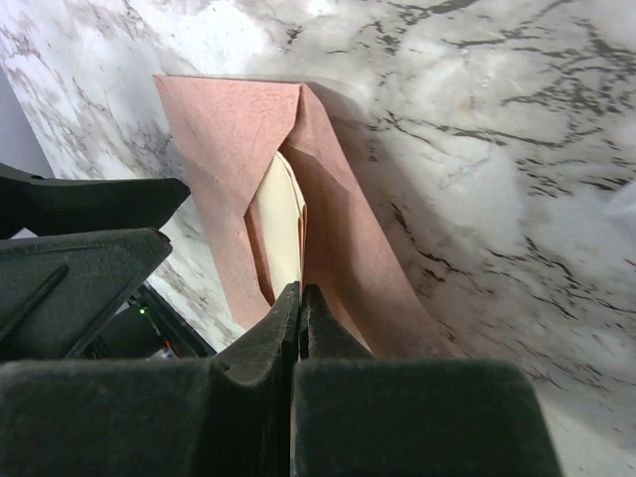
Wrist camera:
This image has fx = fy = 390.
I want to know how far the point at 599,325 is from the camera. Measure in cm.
Around 9.3 cm.
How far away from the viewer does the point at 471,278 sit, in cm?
I'd say 11.3 cm.
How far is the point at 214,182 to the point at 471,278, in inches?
roughly 5.2 in
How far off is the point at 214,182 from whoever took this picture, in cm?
19.3 cm.
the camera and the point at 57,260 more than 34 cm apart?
No.
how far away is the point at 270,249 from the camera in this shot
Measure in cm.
Close to 18.6 cm.
